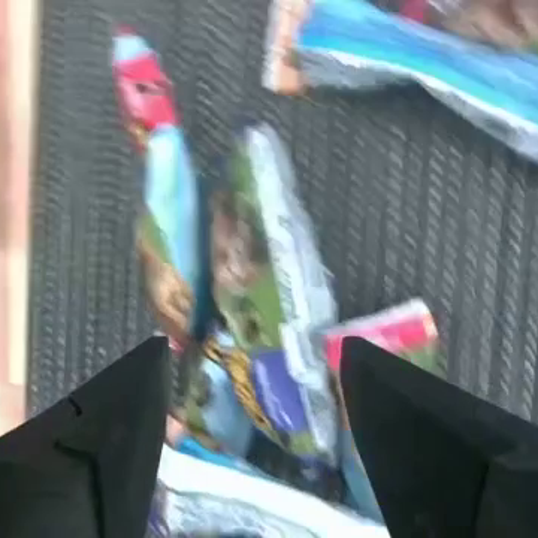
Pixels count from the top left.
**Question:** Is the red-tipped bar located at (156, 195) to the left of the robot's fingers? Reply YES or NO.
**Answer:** YES.

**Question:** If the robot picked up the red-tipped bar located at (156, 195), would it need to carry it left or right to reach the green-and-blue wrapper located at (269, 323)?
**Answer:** right

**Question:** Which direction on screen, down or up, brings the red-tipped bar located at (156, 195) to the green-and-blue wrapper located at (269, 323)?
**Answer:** down

